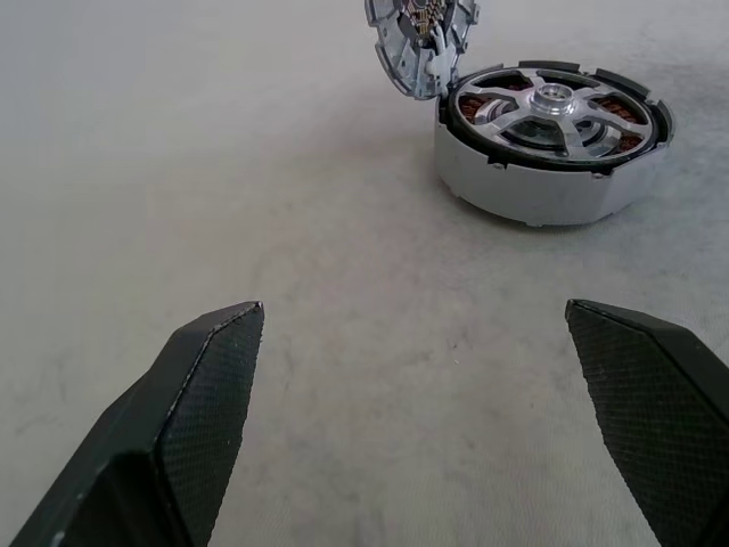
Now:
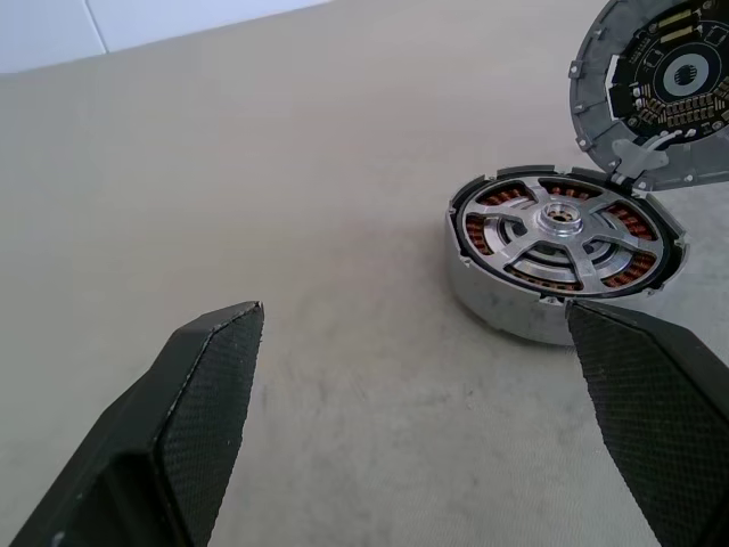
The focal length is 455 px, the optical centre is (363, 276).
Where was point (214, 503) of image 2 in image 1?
on the gripper
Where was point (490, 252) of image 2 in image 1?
moved
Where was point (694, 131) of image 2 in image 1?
moved
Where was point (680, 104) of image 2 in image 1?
moved
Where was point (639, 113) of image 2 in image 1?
moved
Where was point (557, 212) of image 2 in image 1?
moved
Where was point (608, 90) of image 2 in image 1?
moved
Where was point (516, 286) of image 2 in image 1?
moved
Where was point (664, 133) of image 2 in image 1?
moved
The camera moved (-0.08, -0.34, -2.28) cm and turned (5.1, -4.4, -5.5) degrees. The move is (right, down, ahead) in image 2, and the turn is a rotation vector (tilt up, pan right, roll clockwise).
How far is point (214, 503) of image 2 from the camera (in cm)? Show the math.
In image 1: it moves with the camera, so can't triangulate
Estimated depth ≈ 7.3 cm
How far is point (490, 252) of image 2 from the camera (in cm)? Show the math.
In image 1: it moved, so can't triangulate
Estimated depth ≈ 19.3 cm
